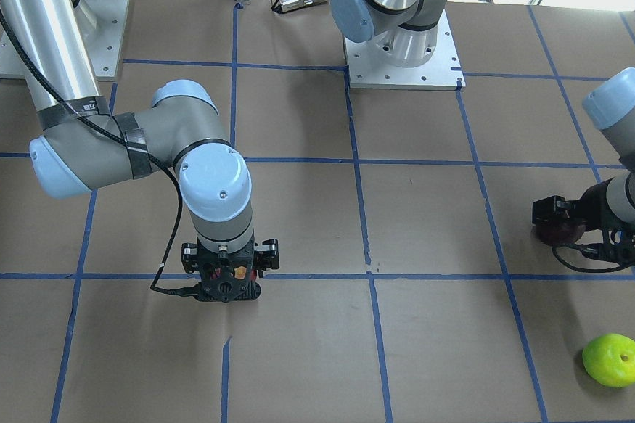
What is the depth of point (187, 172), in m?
0.54
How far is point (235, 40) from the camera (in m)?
1.12
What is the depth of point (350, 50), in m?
1.11
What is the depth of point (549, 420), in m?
0.76
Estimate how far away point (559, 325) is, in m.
0.83
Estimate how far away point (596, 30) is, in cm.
120.8
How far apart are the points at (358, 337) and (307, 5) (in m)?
0.77
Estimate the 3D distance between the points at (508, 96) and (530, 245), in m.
0.36
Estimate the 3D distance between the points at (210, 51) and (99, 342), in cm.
64.3
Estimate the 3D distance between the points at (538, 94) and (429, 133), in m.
0.28
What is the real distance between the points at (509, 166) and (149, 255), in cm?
70.7
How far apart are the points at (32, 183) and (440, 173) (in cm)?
76.8
